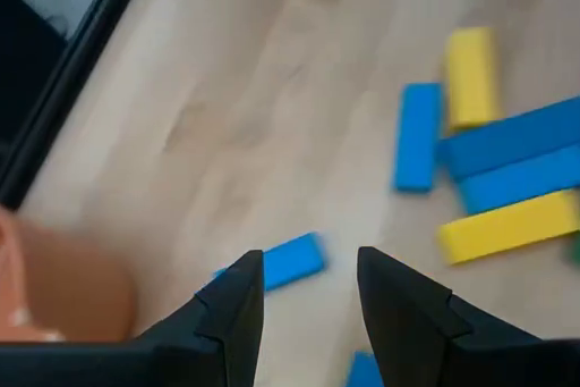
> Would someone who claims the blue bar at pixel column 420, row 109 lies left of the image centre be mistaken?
yes
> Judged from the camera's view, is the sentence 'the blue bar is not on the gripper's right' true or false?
false
